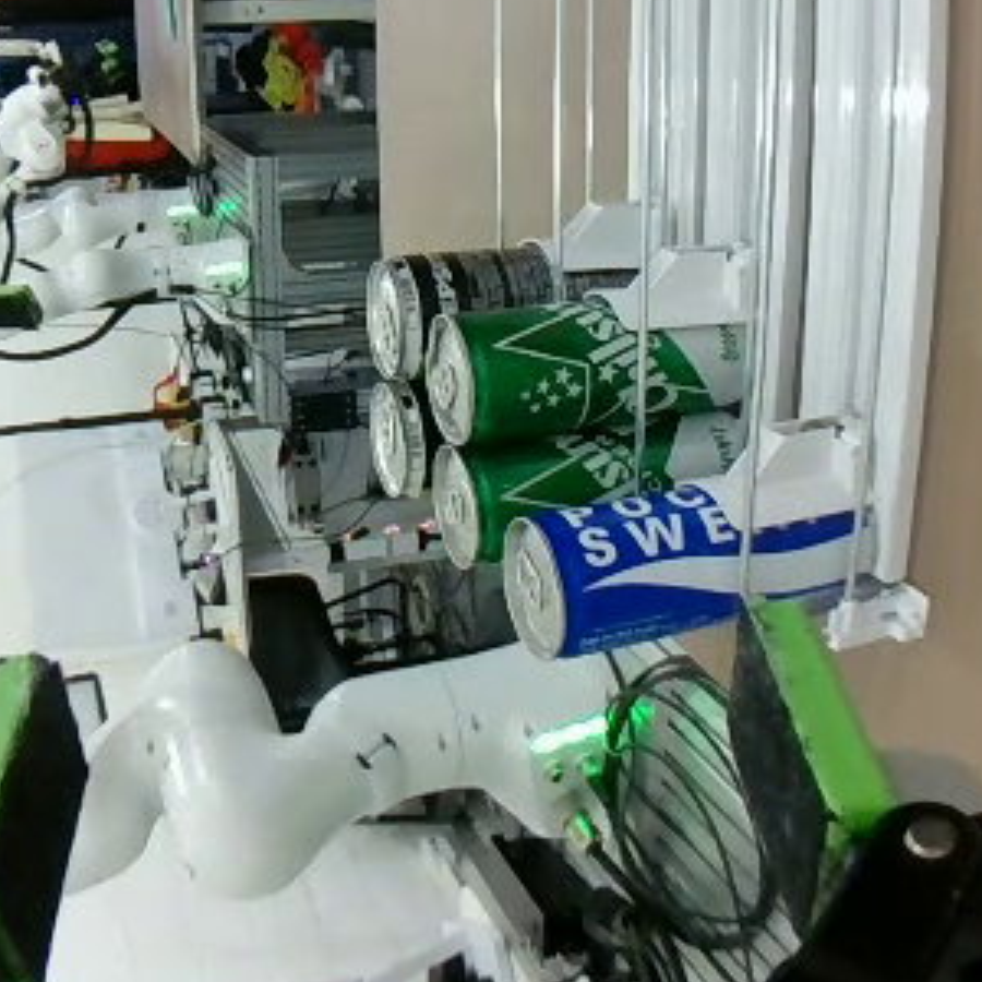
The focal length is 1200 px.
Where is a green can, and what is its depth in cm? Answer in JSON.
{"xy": [512, 371], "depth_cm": 45.5}
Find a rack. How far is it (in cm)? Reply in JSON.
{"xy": [747, 37], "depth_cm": 47.8}
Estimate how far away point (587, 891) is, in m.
1.021
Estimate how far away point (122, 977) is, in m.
3.024
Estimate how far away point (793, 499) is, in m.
0.423
